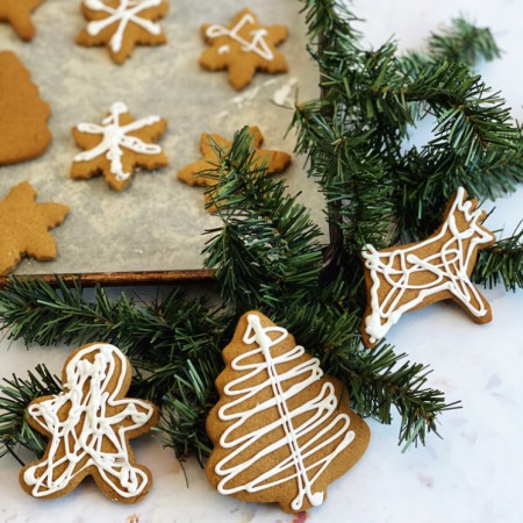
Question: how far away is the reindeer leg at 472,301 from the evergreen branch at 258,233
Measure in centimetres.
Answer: 13.3 cm

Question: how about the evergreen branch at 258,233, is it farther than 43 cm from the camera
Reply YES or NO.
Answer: YES

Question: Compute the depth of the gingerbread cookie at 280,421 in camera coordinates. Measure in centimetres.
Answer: 61.7 cm

